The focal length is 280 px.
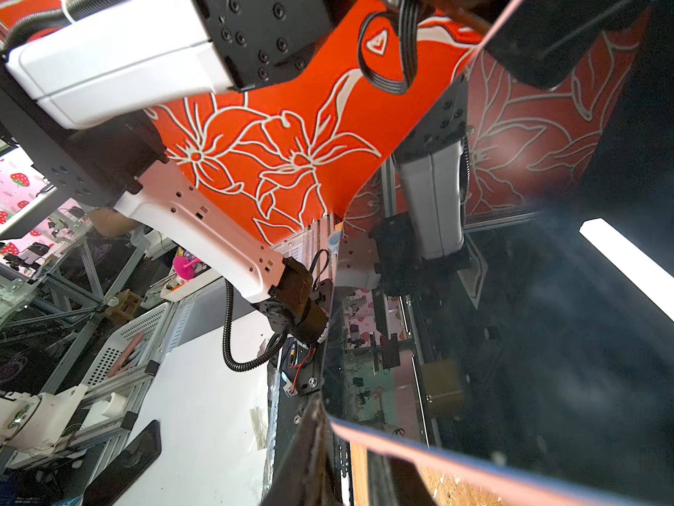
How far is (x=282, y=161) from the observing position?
0.646 m

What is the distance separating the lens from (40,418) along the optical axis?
27.80 inches

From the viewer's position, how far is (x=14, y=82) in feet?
0.712

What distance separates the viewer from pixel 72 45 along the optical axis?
197 millimetres

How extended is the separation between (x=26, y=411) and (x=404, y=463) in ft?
3.375

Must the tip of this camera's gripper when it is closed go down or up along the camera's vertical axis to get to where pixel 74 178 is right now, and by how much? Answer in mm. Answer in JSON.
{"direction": "up", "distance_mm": 111}

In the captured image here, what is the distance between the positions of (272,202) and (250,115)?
0.642ft

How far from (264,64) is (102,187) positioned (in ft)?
0.647

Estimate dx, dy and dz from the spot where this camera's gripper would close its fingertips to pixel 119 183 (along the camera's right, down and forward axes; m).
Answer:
(-0.214, -0.111, 0.183)

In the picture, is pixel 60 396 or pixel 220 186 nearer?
pixel 220 186

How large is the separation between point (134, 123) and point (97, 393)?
785 mm

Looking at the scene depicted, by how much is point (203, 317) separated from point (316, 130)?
0.518 metres

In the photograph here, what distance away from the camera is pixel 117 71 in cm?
20.6

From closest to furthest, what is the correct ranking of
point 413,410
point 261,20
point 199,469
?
point 261,20, point 413,410, point 199,469

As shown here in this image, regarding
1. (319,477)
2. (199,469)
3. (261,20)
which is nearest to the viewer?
(319,477)

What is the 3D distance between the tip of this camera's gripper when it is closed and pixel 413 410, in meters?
0.157

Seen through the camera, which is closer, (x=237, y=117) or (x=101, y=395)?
(x=237, y=117)

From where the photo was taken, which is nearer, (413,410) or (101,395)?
(413,410)

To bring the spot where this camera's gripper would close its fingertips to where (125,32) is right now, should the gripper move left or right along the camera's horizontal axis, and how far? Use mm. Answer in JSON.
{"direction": "left", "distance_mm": 143}

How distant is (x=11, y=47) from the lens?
8.76 inches

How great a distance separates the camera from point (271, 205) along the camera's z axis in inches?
28.40

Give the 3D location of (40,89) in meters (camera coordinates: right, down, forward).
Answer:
(-0.224, -0.116, 0.219)

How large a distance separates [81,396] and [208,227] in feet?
2.528

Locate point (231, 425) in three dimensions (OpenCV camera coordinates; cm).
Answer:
(-17.4, 26.7, 48.2)

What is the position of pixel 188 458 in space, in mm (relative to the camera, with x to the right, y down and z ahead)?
(-249, 321, 491)

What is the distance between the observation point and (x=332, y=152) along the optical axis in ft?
2.082

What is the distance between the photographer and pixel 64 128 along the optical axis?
24.1 cm
